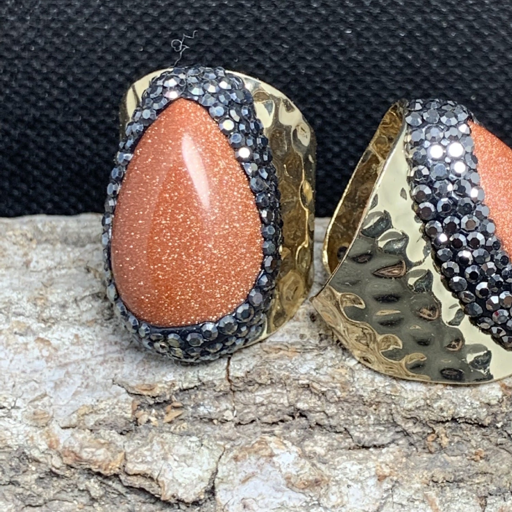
Let me know the length of the gold statement ring at pixel x=209, y=213. Round it.
Answer: 3 cm.
Let me know the length of the hematite crystal pave at pixel x=264, y=192. Round it.
Answer: 3 cm.
Jaw opening for the gold statement ring at pixel x=209, y=213? Round it.
Answer: 2 cm.
What is the distance between the hematite crystal pave at pixel x=264, y=192 and the sparkling orange stone at pixel x=184, y=222, measured point to point? Round it.
Answer: 1 cm.
I'm about to grab the hematite crystal pave at pixel x=264, y=192. How wide is it? Round it.
Answer: 2 cm.
4 cm of clearance, enough for the sparkling orange stone at pixel x=184, y=222? Write 1 for yes and 0 for no.
Answer: 1
